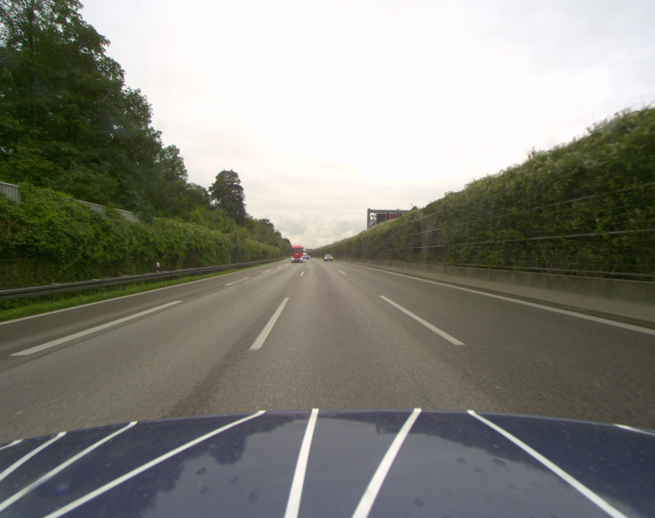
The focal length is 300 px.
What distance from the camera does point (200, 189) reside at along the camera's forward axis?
209ft

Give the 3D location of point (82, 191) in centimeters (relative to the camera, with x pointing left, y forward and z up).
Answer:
(1271, 1518, 349)

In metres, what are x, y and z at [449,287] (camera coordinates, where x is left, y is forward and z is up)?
(-5.62, 14.25, -1.32)

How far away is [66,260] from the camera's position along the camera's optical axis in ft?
40.9

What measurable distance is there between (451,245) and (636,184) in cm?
943

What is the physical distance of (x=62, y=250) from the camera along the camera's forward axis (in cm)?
1190

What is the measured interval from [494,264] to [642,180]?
237 inches

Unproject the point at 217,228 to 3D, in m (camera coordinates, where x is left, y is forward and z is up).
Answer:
(13.17, 35.53, 3.65)

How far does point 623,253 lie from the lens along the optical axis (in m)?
7.56

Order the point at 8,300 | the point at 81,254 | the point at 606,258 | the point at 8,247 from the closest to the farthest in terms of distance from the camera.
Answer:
1. the point at 606,258
2. the point at 8,300
3. the point at 8,247
4. the point at 81,254

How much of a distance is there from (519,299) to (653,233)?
12.4ft

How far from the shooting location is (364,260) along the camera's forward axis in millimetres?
41262

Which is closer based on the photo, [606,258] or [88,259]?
[606,258]

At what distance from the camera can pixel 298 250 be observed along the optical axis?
2614 inches

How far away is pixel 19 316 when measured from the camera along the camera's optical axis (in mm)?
8668

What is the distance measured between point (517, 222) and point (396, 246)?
1579cm

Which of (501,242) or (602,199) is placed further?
(501,242)

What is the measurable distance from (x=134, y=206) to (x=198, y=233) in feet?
25.8

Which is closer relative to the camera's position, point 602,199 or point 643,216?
point 643,216

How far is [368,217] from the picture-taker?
4592cm

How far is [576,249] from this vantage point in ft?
29.4

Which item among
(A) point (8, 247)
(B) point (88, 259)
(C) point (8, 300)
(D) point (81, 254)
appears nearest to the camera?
(C) point (8, 300)

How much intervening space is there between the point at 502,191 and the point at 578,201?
2954 mm
